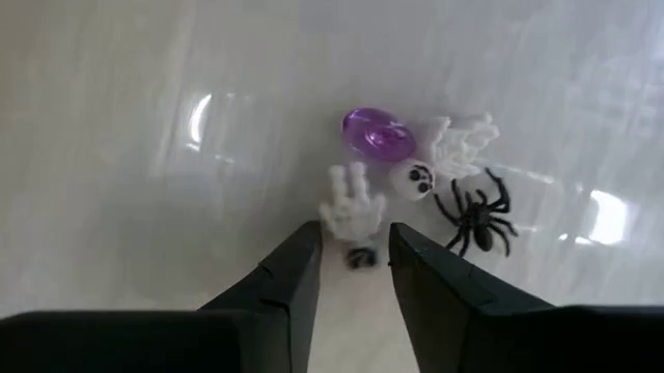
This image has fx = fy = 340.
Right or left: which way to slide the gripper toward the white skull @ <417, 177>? Right, judging by the image.
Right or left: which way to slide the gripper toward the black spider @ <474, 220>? Right, judging by the image.
